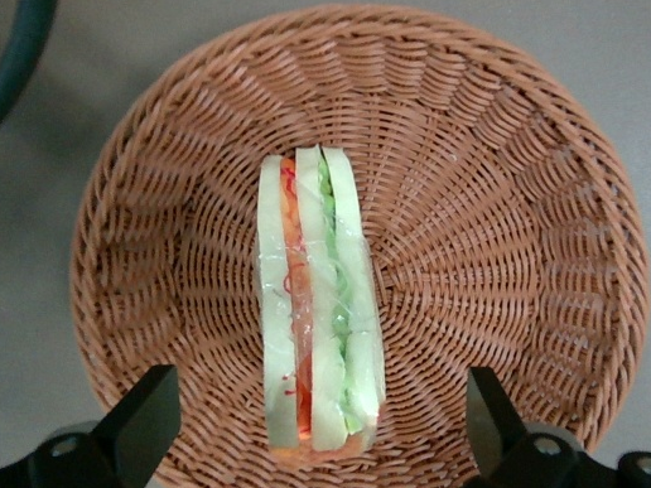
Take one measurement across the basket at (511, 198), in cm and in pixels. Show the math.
Real size ≈ 28.9 cm
Opposite edges: (72, 259), (647, 259)
Apparent size = 647 - 72 = 575 px
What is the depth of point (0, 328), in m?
0.312
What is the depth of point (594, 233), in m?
0.247
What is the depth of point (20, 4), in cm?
28.5
